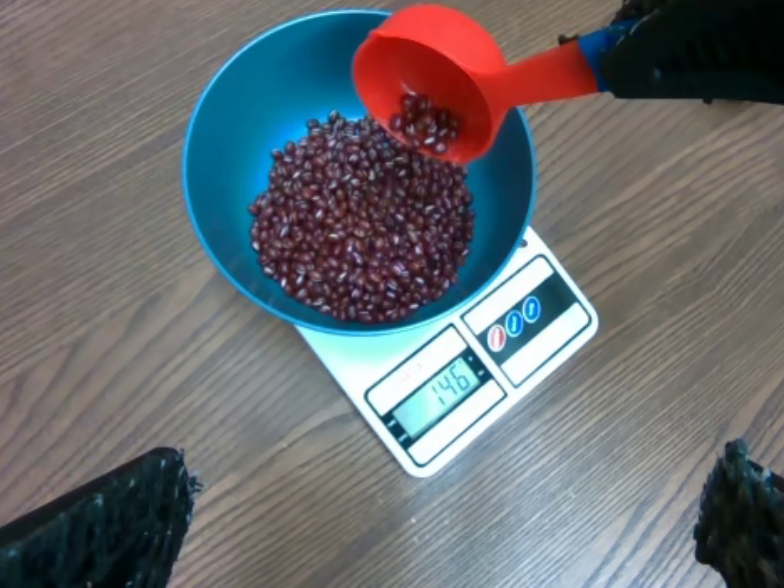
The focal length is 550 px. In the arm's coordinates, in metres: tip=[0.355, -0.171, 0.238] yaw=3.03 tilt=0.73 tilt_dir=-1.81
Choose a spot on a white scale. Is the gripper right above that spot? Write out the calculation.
White scale: pixel (438, 377)
Where the gripper would land: (408, 449)
Gap right in the image ≈ 0.016 m
Gap up in the image ≈ 0.040 m
Image right, in the arm's axes = (cos(yaw), sin(yaw)) = (cos(3.03), sin(3.03)) = (-0.994, 0.111)
Image up, in the arm's axes = (-sin(yaw), cos(yaw)) = (-0.111, -0.994)
Move = gap right * image right + gap up * image up = 0.016 * (-0.994, 0.111) + 0.040 * (-0.111, -0.994) = (-0.020, -0.038) m
New position = tip + move = (0.355, -0.171) + (-0.020, -0.038) = (0.335, -0.209) m
Distance to move = sqrt((-0.020)^2 + (-0.038)^2) = 0.043 m
Lined up (within 0.02 m)? 0.043 >= 0.02, so no
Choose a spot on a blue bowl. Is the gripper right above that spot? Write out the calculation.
Blue bowl: pixel (283, 79)
Where the gripper would land: (408, 449)
Gap right in the image ≈ -0.076 m
Gap up in the image ≈ 0.192 m
Image right, in the arm's axes = (cos(yaw), sin(yaw)) = (cos(3.03), sin(3.03)) = (-0.994, 0.111)
Image up, in the arm's axes = (-sin(yaw), cos(yaw)) = (-0.111, -0.994)
Move = gap right * image right + gap up * image up = -0.076 * (-0.994, 0.111) + 0.192 * (-0.111, -0.994) = (0.054, -0.199) m
New position = tip + move = (0.355, -0.171) + (0.054, -0.199) = (0.409, -0.370) m
Distance to move = sqrt(0.054^2 + (-0.199)^2) = 0.206 m
Lined up (within 0.02 m)? 0.206 >= 0.02, so no
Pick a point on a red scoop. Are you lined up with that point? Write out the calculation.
Red scoop: pixel (429, 54)
Where the gripper would land: (408, 449)
Gap right in the image ≈ -0.002 m
Gap up in the image ≈ 0.144 m
Image right, in the arm's axes = (cos(yaw), sin(yaw)) = (cos(3.03), sin(3.03)) = (-0.994, 0.111)
Image up, in the arm's axes = (-sin(yaw), cos(yaw)) = (-0.111, -0.994)
Move = gap right * image right + gap up * image up = -0.002 * (-0.994, 0.111) + 0.144 * (-0.111, -0.994) = (-0.014, -0.143) m
New position = tip + move = (0.355, -0.171) + (-0.014, -0.143) = (0.341, -0.314) m
Distance to move = sqrt((-0.014)^2 + (-0.143)^2) = 0.144 m
Lined up (within 0.02 m)? 0.144 >= 0.02, so no
